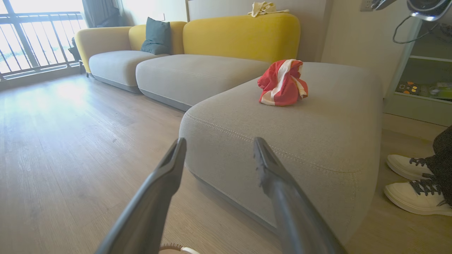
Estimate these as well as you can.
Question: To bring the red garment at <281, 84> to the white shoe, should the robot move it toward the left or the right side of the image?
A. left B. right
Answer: B

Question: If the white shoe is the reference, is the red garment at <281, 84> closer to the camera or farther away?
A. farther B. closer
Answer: B

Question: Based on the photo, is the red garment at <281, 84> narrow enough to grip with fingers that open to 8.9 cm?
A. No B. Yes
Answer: A

